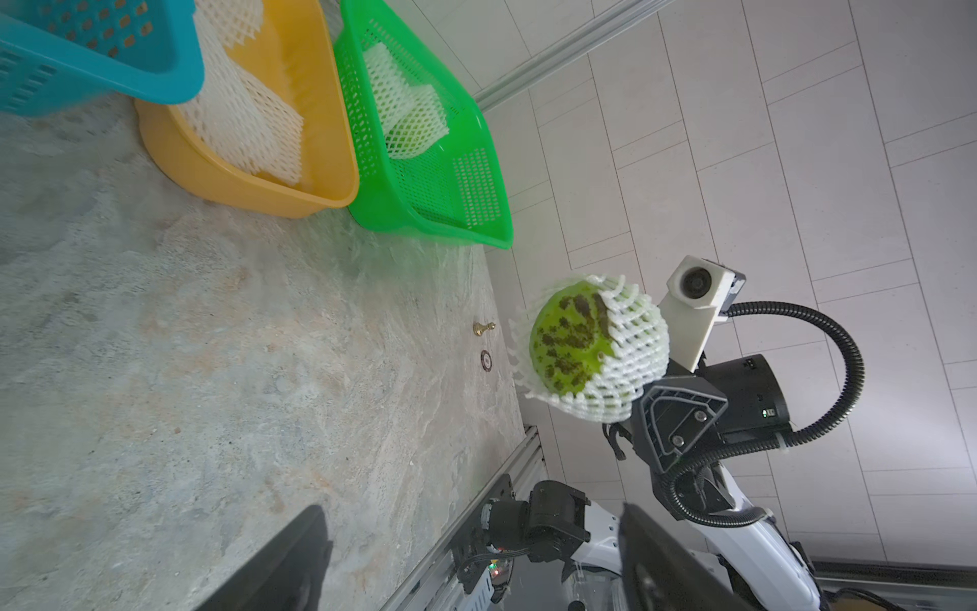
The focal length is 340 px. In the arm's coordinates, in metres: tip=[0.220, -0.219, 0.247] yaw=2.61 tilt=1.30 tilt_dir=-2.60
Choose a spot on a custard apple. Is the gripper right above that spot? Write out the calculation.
Custard apple: pixel (568, 338)
Spot straight below the gripper: (130, 528)
Error right in the picture ~ 0.085 m
Error up in the picture ~ 0.087 m
Picture right, in the arm's axes = (cos(yaw), sin(yaw)) = (cos(2.61), sin(2.61)) = (-0.862, 0.507)
Picture up, in the arm's axes = (-sin(yaw), cos(yaw)) = (-0.507, -0.862)
Move = error right * picture right + error up * picture up = 0.085 * (-0.862, 0.507) + 0.087 * (-0.507, -0.862) = (-0.117, -0.032) m
Goal = tip + move = (0.220, -0.219) + (-0.117, -0.032) = (0.103, -0.251) m
Length of the move = sqrt((-0.117)**2 + (-0.032)**2) = 0.121 m
Lined up (within 0.02 m)? 0.121 >= 0.02, so no
